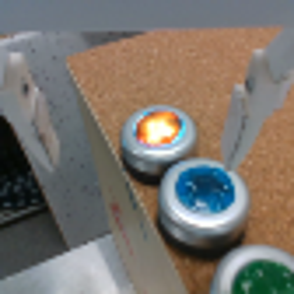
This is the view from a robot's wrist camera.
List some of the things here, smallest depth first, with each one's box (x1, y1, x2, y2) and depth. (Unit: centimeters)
- silver blue button light: [158, 158, 248, 248]; 26.3 cm
- black keyboard: [0, 119, 46, 224]; 184.6 cm

